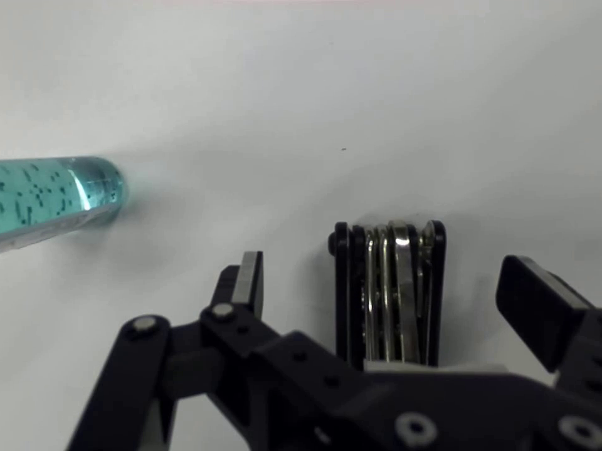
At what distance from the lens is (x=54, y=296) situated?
0.21 meters

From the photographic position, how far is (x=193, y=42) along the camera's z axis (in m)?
0.18

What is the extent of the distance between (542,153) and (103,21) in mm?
198

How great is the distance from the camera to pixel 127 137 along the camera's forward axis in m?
0.19

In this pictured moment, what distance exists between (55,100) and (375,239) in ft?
0.52

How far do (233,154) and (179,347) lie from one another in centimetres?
10.4

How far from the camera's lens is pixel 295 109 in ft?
0.61

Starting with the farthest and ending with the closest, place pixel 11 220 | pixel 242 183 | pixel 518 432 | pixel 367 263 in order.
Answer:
pixel 242 183
pixel 367 263
pixel 11 220
pixel 518 432

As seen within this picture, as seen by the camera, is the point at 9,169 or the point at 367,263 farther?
the point at 367,263

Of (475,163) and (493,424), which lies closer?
(493,424)

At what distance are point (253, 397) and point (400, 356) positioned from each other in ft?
0.28

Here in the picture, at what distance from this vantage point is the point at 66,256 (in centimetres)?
20.6

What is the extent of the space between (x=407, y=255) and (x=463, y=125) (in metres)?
0.06

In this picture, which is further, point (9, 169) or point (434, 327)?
point (434, 327)

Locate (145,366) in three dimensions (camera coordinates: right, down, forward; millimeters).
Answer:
(-34, 31, 94)

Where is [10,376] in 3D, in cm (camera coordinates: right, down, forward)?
(-15.2, 7.9, 21.9)

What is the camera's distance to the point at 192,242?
0.20 meters

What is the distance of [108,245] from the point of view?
0.20 meters

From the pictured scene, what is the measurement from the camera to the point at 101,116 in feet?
0.63

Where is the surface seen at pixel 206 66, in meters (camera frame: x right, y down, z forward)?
(-0.041, -0.070, 0.187)

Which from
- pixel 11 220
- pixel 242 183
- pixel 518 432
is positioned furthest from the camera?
pixel 242 183

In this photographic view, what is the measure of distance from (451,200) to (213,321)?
0.12 m

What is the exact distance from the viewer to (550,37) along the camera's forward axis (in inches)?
6.94
